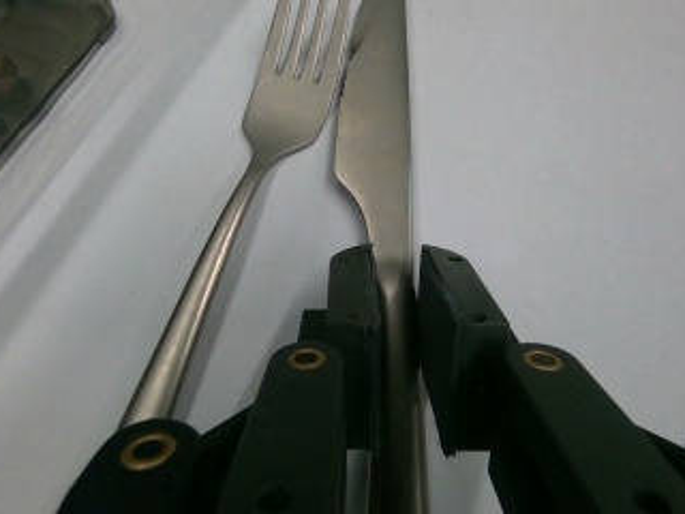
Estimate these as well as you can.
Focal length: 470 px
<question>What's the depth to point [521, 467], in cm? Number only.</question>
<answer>6.2</answer>
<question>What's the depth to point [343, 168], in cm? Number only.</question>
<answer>11.9</answer>
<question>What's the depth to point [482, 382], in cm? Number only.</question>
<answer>7.3</answer>
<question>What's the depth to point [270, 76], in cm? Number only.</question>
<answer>14.3</answer>
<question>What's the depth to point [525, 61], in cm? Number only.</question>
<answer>14.6</answer>
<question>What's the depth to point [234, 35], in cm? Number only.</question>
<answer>15.2</answer>
